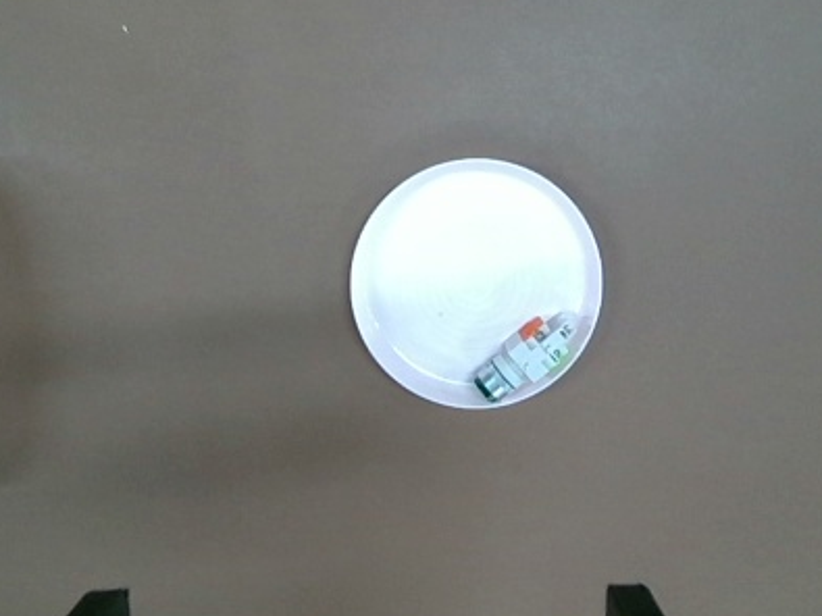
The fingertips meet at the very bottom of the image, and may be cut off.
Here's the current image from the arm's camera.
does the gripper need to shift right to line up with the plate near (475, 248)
Yes.
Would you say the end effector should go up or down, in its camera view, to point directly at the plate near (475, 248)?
Up.
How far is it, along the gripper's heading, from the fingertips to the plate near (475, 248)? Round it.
~44 cm.
